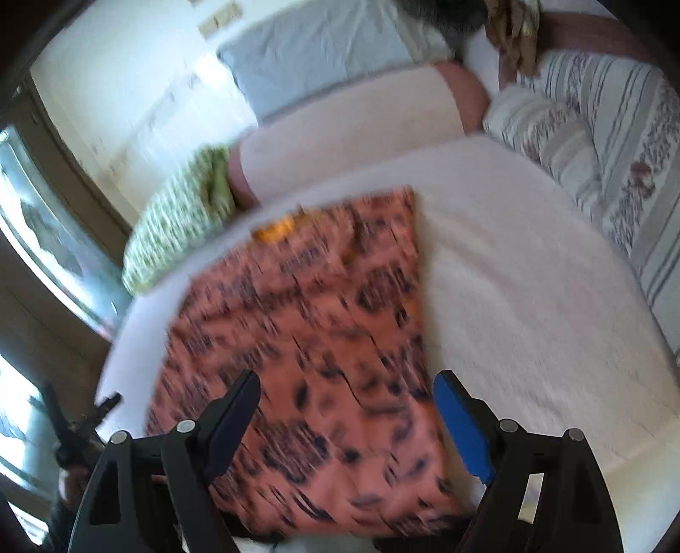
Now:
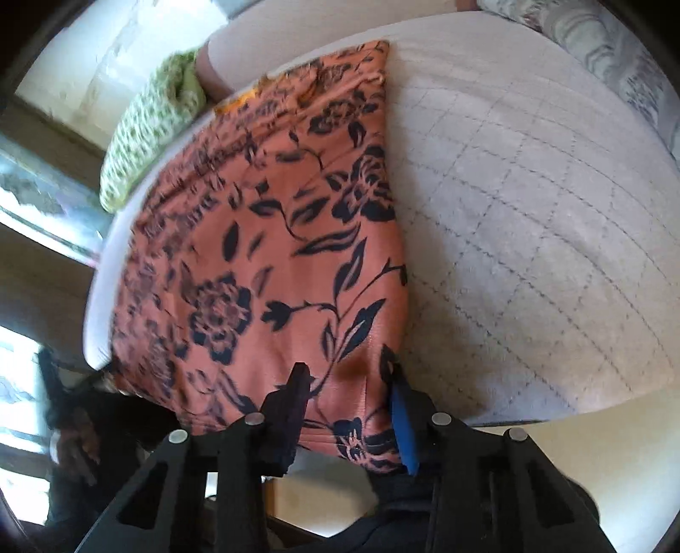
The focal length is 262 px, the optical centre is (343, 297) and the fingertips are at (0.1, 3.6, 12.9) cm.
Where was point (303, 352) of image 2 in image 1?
[371, 482]
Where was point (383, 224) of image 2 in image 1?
[425, 402]
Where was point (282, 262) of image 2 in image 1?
[352, 422]
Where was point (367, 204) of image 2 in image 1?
[413, 386]
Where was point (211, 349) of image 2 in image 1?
[285, 473]
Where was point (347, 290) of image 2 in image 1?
[403, 445]
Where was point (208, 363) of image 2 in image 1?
[282, 483]
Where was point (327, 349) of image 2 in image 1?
[390, 481]
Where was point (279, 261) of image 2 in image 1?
[349, 421]
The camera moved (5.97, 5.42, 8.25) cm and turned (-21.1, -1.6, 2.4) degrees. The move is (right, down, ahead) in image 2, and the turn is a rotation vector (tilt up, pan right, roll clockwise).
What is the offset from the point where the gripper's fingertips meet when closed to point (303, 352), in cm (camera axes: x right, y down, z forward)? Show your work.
Same point in image 1: (371, 482)
Lens distortion: too large to triangulate
Estimated depth ≈ 14.2 cm
Right of the camera = (x − centre x) × depth ÷ focal length = (303 − 343) × 14.2 ÷ 262 = -2.2 cm
Down from the camera = (y − centre y) × depth ÷ focal length = (352 − 297) × 14.2 ÷ 262 = 3.0 cm
Offset = (right, down, depth) − fingertips = (-2.2, 3.0, 14.2) − (0.1, 3.6, 12.9) = (-2.3, -0.6, 1.3) cm
Between the fingers? maybe
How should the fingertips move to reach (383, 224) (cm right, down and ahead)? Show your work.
Same point in image 1: (425, 402)
Lens distortion: too large to triangulate
Estimated depth ≈ 14.4 cm
Right of the camera = (x − centre x) × depth ÷ focal length = (383 − 343) × 14.4 ÷ 262 = 2.2 cm
Down from the camera = (y − centre y) × depth ÷ focal length = (224 − 297) × 14.4 ÷ 262 = -4.0 cm
Offset = (right, down, depth) − fingertips = (2.2, -4.0, 14.4) − (0.1, 3.6, 12.9) = (2.1, -7.6, 1.5) cm
Between the fingers? no
